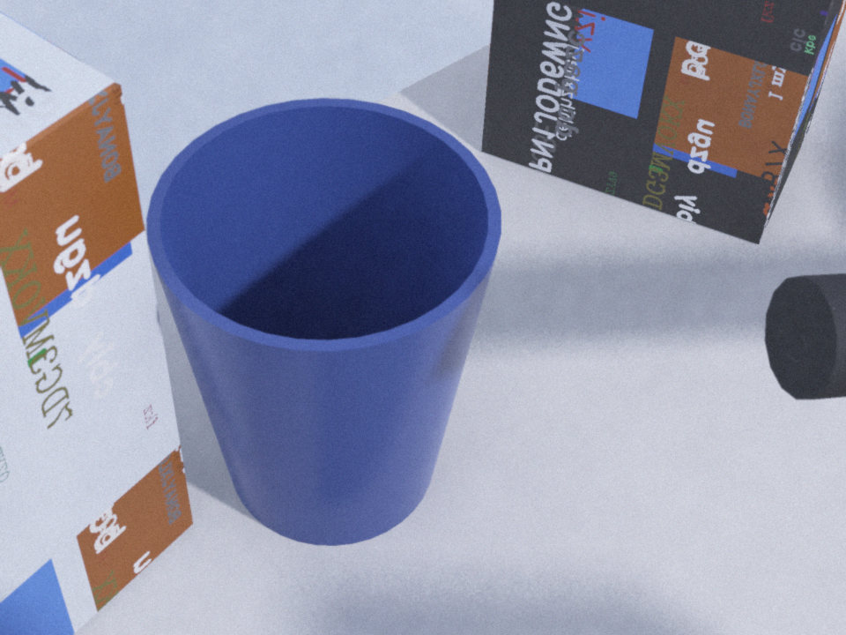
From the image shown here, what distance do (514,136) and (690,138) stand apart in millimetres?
60

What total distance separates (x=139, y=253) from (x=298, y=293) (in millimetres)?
90

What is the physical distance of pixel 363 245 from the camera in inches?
14.79

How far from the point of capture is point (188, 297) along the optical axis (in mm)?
307

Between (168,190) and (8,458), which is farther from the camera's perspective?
(168,190)

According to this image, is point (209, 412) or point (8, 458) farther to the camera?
point (209, 412)

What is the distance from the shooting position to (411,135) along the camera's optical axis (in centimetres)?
34.7

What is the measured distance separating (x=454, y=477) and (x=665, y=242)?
112 mm

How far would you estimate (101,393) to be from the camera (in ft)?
1.031

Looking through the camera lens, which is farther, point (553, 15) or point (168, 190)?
point (553, 15)

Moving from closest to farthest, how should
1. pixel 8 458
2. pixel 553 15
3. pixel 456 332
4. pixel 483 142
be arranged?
pixel 8 458 → pixel 456 332 → pixel 553 15 → pixel 483 142

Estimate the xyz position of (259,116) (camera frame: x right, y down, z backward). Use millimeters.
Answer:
(-39, -48, -345)

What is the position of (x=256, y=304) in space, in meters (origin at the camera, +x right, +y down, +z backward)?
(-0.044, -0.003, -0.380)

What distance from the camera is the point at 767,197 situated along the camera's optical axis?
438 mm

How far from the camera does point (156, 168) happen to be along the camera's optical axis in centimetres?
162.3

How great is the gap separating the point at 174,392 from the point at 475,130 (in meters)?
0.143

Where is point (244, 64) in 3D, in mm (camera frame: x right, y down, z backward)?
(-215, -304, -1744)

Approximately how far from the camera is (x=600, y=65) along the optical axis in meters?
0.431

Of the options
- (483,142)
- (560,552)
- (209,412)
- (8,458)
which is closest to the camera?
(8,458)

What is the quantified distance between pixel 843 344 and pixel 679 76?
0.194 m

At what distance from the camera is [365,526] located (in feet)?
1.219

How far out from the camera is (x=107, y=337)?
12.02 inches

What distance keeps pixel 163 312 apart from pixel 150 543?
0.281 ft
